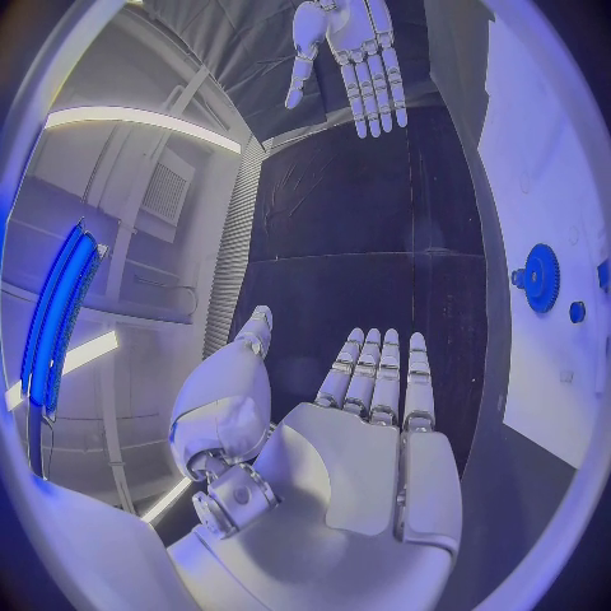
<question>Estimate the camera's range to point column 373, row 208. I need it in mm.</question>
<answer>The camera is separated from point column 373, row 208 by 680 mm.</answer>
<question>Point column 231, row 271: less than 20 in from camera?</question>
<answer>no</answer>
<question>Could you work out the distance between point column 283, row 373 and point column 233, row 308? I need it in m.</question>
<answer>The straight-line distance between point column 283, row 373 and point column 233, row 308 is 0.482 m.</answer>
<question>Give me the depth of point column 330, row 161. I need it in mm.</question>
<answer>Point column 330, row 161 is at a depth of 807 mm.</answer>
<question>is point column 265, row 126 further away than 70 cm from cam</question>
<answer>yes</answer>
